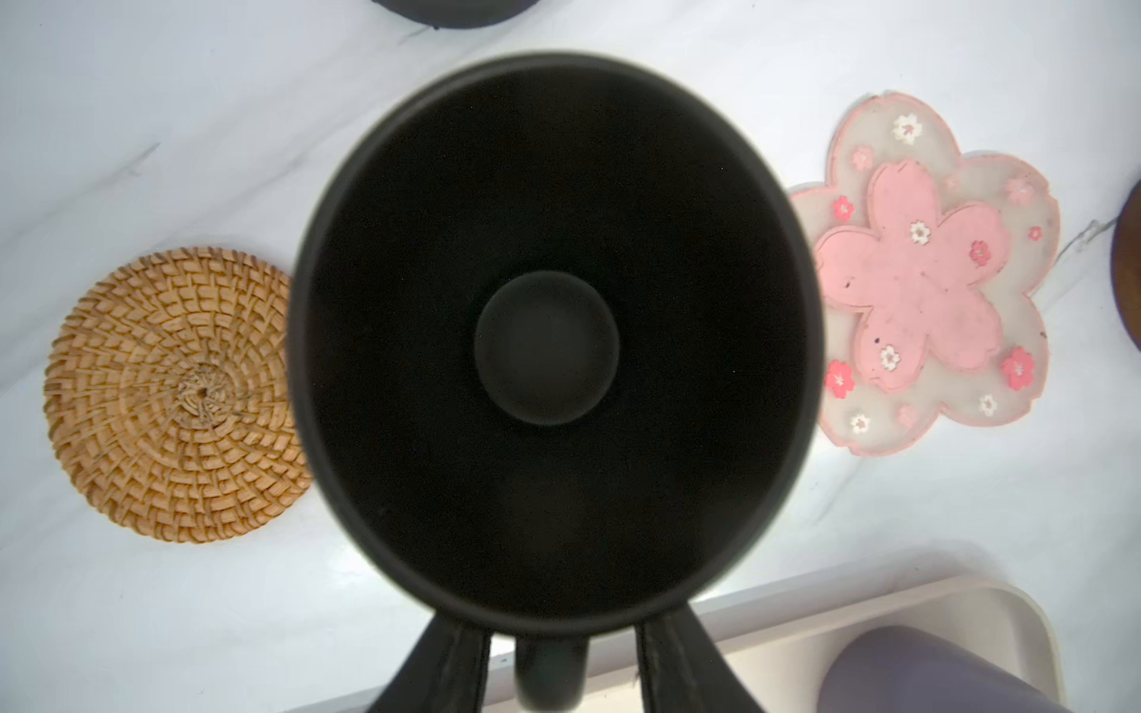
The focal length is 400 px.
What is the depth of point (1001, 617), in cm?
18.4
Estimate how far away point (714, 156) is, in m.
0.071
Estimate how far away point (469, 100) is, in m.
0.067
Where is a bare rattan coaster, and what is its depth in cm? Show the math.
Pixel: (173, 396)
Endpoints: (157, 253), (188, 542)
Apparent span = √((188 - 157)² + (542 - 253)²) = 291 px
Physical span ≈ 10.6 cm
Distance from the camera = focal length × physical span / apparent span = 400 × 10.6 / 291 = 14.6 cm
